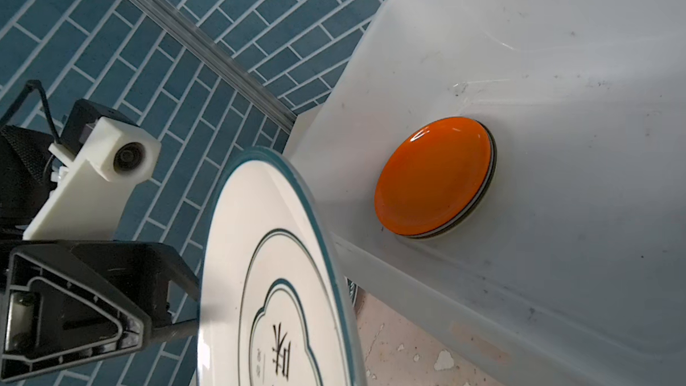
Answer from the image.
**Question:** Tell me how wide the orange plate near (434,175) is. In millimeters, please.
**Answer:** About 152 millimetres.

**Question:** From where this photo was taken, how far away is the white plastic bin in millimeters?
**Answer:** About 341 millimetres.

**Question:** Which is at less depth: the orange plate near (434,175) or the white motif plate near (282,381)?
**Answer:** The white motif plate.

